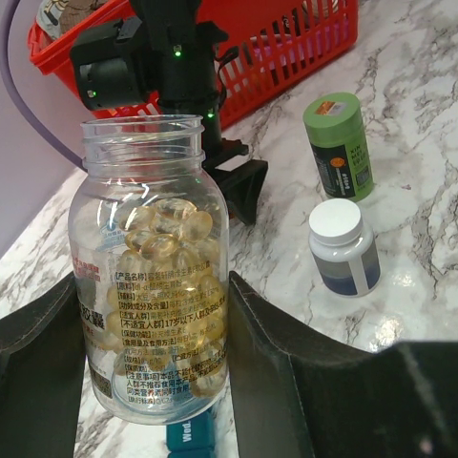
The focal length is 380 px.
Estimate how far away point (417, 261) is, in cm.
32.6
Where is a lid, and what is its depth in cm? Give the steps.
Location: (335, 221)
Endpoints: (310, 228), (361, 216)
Apparent size = √((361 − 310)² + (228 − 216)²) = 52 px
Real size ≈ 3.8 cm
Depth = focal length × real size ÷ apparent size = 380 × 3.8 ÷ 52 = 27.8 cm
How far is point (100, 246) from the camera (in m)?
0.102
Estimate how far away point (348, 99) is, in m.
0.338
